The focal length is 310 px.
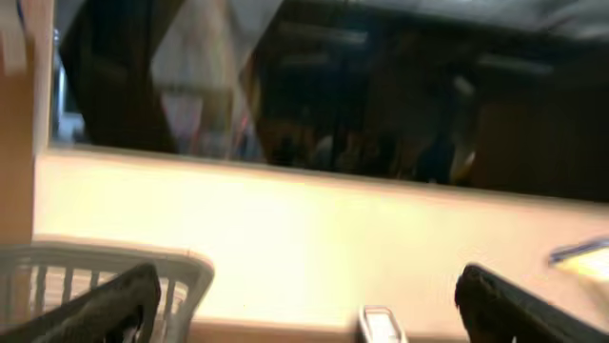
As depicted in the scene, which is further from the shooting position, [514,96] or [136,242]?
[514,96]

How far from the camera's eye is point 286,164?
0.764 m

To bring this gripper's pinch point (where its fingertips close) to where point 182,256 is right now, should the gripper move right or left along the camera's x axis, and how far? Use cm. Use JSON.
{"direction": "left", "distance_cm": 17.0}

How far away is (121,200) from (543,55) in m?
1.112

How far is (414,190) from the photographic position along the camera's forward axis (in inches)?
29.84

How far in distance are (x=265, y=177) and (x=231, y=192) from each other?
85mm

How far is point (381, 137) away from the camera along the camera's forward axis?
779mm

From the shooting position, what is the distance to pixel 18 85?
628 millimetres

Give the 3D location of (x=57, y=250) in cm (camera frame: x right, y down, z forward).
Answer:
(-33.5, 10.5, 41.1)

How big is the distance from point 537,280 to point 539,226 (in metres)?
0.144

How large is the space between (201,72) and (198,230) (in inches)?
14.61

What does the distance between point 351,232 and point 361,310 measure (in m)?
0.176

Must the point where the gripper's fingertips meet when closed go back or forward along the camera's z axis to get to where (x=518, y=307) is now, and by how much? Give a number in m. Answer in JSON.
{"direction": "back", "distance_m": 0.028}

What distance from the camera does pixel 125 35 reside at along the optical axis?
711 millimetres

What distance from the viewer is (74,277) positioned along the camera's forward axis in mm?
416

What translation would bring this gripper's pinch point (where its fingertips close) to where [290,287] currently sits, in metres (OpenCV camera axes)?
(-0.038, 0.246, 0.656)

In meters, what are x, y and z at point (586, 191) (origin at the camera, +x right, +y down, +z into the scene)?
(0.771, 0.052, 0.842)

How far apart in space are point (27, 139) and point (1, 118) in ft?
0.247

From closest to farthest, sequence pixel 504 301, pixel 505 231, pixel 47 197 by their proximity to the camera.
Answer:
pixel 504 301
pixel 47 197
pixel 505 231

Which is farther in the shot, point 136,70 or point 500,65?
point 500,65

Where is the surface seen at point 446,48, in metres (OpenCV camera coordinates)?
(0.354, -0.313, 0.775)

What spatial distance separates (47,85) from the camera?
0.698 metres

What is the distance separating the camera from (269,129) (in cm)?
75.4

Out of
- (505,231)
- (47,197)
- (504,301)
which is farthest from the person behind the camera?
(505,231)

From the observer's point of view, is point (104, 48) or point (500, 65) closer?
point (104, 48)

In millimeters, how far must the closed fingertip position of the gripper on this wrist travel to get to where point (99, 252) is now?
438

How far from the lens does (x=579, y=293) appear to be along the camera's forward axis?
2.647 ft
